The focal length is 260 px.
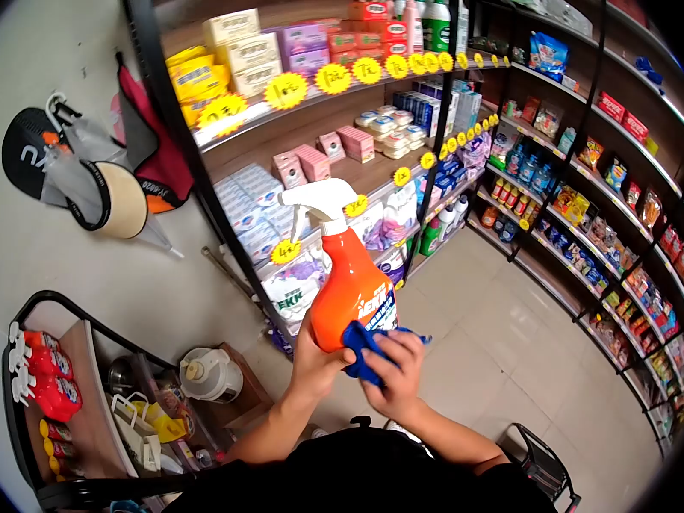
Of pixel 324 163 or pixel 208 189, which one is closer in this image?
pixel 208 189

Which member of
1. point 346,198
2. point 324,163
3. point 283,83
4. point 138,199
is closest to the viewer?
point 346,198

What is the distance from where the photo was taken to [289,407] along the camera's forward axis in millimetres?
317

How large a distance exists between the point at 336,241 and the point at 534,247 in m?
2.590

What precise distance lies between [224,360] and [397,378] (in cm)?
110.7

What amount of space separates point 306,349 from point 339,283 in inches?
4.00

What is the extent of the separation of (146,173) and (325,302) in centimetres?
67.9

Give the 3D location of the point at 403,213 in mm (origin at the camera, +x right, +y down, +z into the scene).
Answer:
(283, -194, 1164)

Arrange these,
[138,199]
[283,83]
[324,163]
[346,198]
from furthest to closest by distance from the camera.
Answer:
1. [324,163]
2. [138,199]
3. [283,83]
4. [346,198]

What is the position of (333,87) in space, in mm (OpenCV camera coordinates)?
(-13, -362, 476)

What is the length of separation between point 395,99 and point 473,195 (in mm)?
1309

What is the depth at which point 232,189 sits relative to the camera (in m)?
0.729

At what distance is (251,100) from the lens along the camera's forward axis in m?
0.437

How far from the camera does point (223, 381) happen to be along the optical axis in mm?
1061

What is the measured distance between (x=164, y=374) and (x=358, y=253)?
1429 millimetres

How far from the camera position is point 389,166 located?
0.998 metres

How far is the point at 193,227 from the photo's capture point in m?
0.874

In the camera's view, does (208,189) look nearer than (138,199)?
Yes

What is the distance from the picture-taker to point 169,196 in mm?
669

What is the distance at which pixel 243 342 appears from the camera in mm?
1587

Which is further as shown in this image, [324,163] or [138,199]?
[324,163]

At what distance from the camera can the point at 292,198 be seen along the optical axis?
273mm

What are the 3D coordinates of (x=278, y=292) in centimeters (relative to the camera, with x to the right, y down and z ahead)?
(-22.3, 12.8, 90.2)
